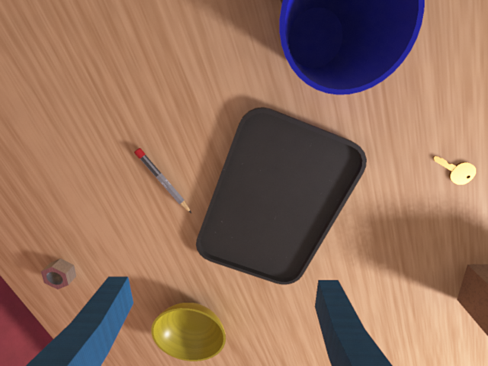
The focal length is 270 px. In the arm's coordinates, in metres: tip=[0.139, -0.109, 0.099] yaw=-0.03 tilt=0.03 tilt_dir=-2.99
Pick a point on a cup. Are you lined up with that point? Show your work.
Cup: pixel (348, 40)
Spot straight below the gripper: (245, 151)
Error right in the picture ≈ 0.085 m
Error up in the picture ≈ 0.101 m
Picture right, in the arm's axes = (cos(yaw), sin(yaw)) = (cos(-0.03), sin(-0.03)) = (1.000, -0.030)
Picture up, in the arm's axes = (-sin(yaw), cos(yaw)) = (0.030, 1.000)
Move = error right × picture right + error up × picture up = 0.085 × (1.000, -0.030) + 0.101 × (0.030, 1.000) = (0.088, 0.098) m
New position = tip + move = (0.139, -0.109) + (0.088, 0.098) = (0.227, -0.011) m
Distance to move = √(0.088² + 0.098²) = 0.132 m
Lined up (within 0.02 m)? 0.132 ≥ 0.02, so no
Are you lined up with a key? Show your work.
Key: pixel (457, 171)
Spot straight below the gripper: (245, 151)
Error right in the picture ≈ 0.218 m
Error up in the picture ≈ -0.017 m
Picture right, in the arm's axes = (cos(yaw), sin(yaw)) = (cos(-0.03), sin(-0.03)) = (1.000, -0.030)
Picture up, in the arm's axes = (-sin(yaw), cos(yaw)) = (0.030, 1.000)
Move = error right × picture right + error up × picture up = 0.218 × (1.000, -0.030) + (-0.017) × (0.030, 1.000) = (0.217, -0.024) m
New position = tip + move = (0.139, -0.109) + (0.217, -0.024) = (0.356, -0.133) m
Distance to move = √(0.217² + (-0.024)²) = 0.218 m
Lined up (within 0.02 m)? 0.218 ≥ 0.02, so no
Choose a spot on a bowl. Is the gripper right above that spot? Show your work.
Bowl: pixel (189, 332)
Spot straight below the gripper: (245, 151)
Error right in the picture ≈ -0.079 m
Error up in the picture ≈ -0.269 m
Picture right, in the arm's axes = (cos(yaw), sin(yaw)) = (cos(-0.03), sin(-0.03)) = (1.000, -0.030)
Picture up, in the arm's axes = (-sin(yaw), cos(yaw)) = (0.030, 1.000)
Move = error right × picture right + error up × picture up = -0.079 × (1.000, -0.030) + (-0.269) × (0.030, 1.000) = (-0.087, -0.267) m
New position = tip + move = (0.139, -0.109) + (-0.087, -0.267) = (0.052, -0.376) m
Distance to move = √((-0.087)² + (-0.267)²) = 0.281 m
Lined up (within 0.02 m)? 0.281 ≥ 0.02, so no
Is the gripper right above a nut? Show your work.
Nut: pixel (62, 270)
Spot straight below the gripper: (245, 151)
Error right in the picture ≈ -0.230 m
Error up in the picture ≈ -0.157 m
Picture right, in the arm's axes = (cos(yaw), sin(yaw)) = (cos(-0.03), sin(-0.03)) = (1.000, -0.030)
Picture up, in the arm's axes = (-sin(yaw), cos(yaw)) = (0.030, 1.000)
Move = error right × picture right + error up × picture up = -0.230 × (1.000, -0.030) + (-0.157) × (0.030, 1.000) = (-0.235, -0.150) m
New position = tip + move = (0.139, -0.109) + (-0.235, -0.150) = (-0.096, -0.259) m
Distance to move = √((-0.235)² + (-0.150)²) = 0.279 m
Lined up (within 0.02 m)? 0.279 ≥ 0.02, so no
